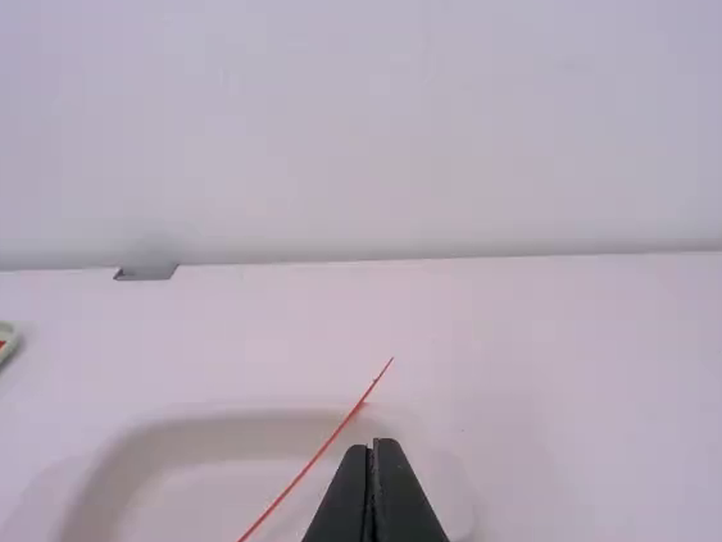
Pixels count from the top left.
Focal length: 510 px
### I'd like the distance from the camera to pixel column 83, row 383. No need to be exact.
Pixel column 83, row 383 sits about 41 centimeters away.

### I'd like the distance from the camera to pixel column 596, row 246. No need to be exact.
Pixel column 596, row 246 sits about 60 centimeters away.

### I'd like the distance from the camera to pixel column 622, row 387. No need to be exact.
Pixel column 622, row 387 sits about 39 centimeters away.

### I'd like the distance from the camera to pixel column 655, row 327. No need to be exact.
Pixel column 655, row 327 sits about 46 centimeters away.

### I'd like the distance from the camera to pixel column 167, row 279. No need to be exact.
Pixel column 167, row 279 sits about 56 centimeters away.

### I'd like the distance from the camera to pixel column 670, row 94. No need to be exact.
Pixel column 670, row 94 sits about 52 centimeters away.

